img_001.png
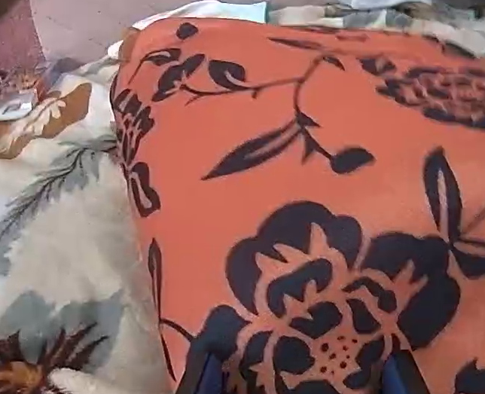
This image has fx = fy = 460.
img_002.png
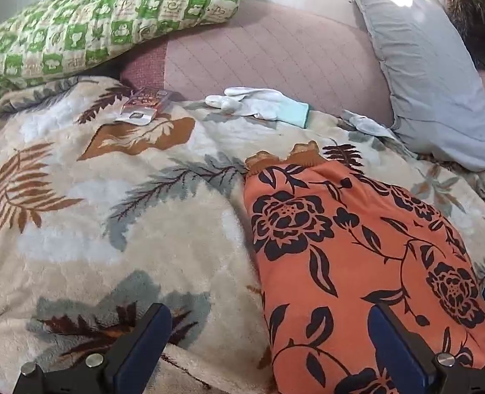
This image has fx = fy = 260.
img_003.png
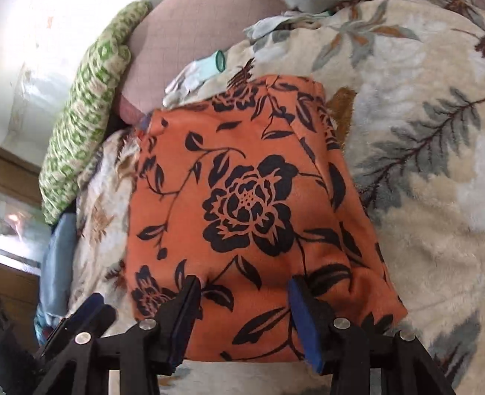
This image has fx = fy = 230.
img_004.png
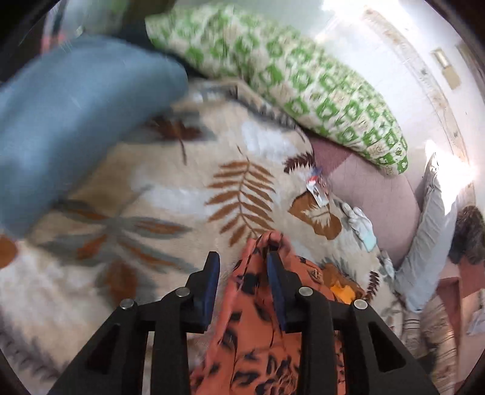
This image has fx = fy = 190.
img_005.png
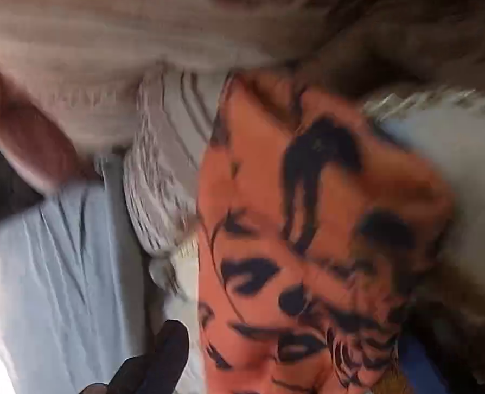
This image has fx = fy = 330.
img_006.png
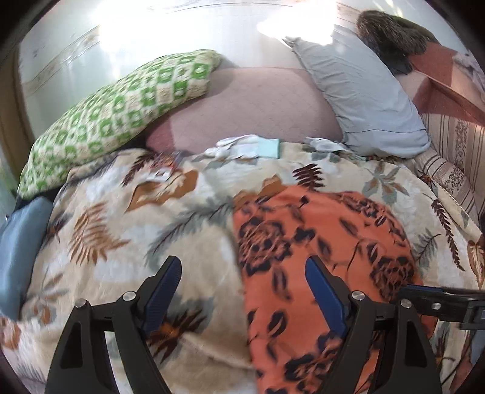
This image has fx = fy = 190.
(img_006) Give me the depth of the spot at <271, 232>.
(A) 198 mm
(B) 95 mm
A
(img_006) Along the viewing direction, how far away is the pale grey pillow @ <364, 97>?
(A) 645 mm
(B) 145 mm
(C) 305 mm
C
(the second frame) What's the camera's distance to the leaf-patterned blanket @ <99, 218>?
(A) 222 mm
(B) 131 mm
A
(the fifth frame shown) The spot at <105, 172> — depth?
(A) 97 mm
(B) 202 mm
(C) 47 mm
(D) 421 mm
D
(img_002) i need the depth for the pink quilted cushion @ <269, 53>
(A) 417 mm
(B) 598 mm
A
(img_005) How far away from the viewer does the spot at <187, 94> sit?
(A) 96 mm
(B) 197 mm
B
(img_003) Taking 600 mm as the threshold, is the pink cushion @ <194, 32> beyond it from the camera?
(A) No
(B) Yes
A
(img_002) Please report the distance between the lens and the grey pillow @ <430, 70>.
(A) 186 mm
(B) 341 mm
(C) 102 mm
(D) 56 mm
B
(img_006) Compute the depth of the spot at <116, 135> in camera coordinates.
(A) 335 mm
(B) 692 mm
A
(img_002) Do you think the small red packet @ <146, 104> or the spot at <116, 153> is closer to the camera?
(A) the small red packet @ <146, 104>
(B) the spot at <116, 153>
B
